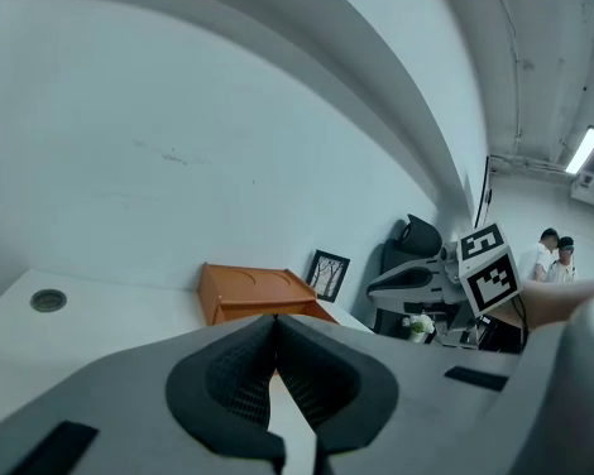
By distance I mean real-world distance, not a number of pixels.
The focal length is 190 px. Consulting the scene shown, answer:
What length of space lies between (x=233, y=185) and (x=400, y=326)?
1.02m

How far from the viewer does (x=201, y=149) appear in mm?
337

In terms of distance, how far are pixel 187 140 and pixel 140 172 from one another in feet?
0.37

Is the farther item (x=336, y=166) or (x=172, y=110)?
(x=336, y=166)

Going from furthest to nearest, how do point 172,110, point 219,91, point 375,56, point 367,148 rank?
1. point 367,148
2. point 375,56
3. point 219,91
4. point 172,110

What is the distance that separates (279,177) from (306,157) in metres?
0.10

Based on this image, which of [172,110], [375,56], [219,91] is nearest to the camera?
[172,110]

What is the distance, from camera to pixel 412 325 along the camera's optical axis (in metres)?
0.87

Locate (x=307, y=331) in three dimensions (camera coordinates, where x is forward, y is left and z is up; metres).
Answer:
(0.090, -0.006, -0.046)

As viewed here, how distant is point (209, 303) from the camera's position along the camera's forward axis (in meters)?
0.35

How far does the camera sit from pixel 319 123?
48.5 centimetres

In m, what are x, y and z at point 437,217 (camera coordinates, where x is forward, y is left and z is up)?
(1.382, -1.142, 0.142)

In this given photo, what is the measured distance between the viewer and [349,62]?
1.492 ft

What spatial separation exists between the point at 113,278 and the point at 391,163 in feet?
3.29

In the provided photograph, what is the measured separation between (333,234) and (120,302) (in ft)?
2.01

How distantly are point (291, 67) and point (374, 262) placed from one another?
0.84 meters

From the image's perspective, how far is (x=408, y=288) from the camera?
240mm

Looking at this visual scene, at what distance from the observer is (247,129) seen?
0.38 meters

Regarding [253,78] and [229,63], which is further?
[253,78]

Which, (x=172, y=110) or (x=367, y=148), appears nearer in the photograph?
(x=172, y=110)

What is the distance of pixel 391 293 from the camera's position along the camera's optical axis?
246mm

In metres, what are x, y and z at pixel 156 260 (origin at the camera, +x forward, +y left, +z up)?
(0.348, 0.302, -0.055)

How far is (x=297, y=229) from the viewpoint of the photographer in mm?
552
